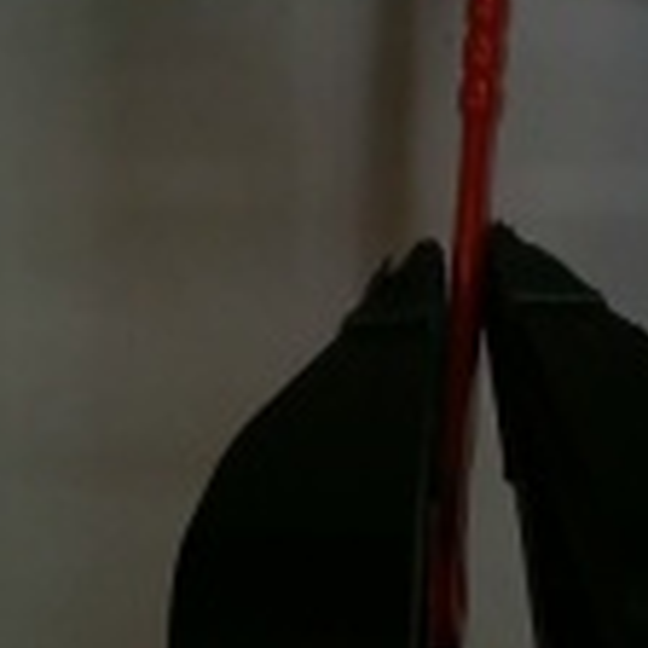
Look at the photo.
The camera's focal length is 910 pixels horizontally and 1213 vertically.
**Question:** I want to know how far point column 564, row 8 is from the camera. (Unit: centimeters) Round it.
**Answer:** 18 centimetres

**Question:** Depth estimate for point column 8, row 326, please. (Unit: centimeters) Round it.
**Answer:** 22 centimetres

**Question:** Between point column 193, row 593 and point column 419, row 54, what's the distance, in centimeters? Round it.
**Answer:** 13 centimetres

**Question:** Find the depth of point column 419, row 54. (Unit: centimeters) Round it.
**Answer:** 19 centimetres

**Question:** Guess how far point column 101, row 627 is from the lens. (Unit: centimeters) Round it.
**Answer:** 23 centimetres

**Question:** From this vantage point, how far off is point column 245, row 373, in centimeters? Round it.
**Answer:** 21 centimetres

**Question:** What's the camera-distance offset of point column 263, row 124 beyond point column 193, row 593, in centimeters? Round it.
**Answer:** 12 centimetres

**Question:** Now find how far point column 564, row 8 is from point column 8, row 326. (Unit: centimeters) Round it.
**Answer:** 14 centimetres

